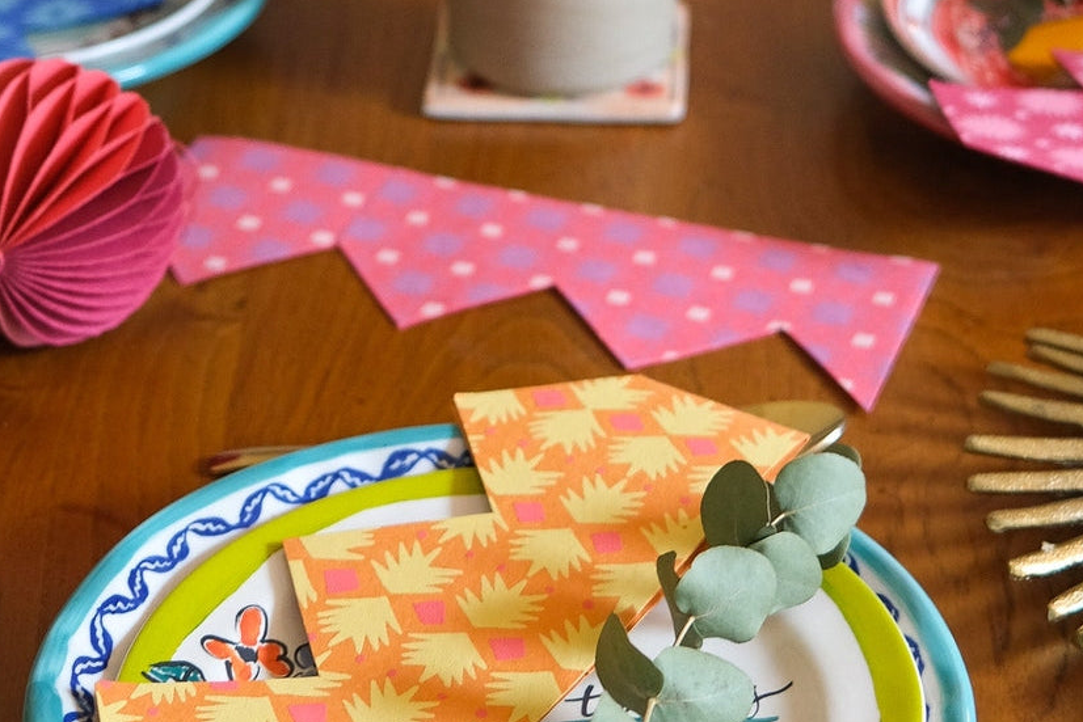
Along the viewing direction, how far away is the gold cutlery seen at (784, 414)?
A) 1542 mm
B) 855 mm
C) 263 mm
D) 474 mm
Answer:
B)
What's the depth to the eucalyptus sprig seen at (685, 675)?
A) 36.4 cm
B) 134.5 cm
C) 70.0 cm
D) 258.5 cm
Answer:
C)
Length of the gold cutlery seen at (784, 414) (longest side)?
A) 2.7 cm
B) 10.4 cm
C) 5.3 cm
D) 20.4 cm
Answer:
D)
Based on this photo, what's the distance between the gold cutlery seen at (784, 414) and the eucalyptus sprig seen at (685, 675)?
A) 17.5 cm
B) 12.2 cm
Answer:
A)
